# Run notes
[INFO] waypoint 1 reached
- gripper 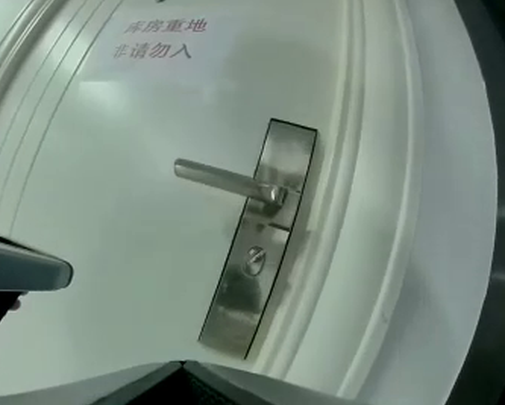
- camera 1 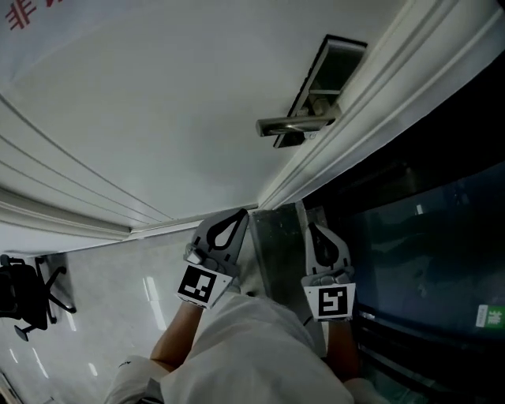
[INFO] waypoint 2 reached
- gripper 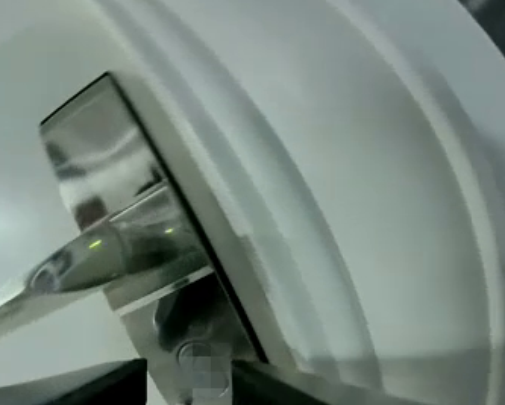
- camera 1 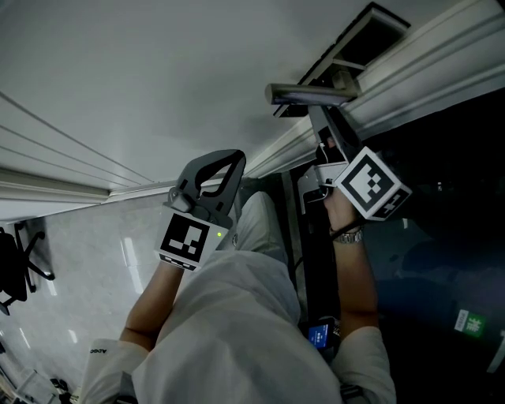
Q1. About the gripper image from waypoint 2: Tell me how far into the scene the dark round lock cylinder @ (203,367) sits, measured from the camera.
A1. 107 millimetres.

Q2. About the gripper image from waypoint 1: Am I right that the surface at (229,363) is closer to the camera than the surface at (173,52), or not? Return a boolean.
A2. True

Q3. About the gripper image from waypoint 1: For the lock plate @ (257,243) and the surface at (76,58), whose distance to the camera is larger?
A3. The surface at (76,58).

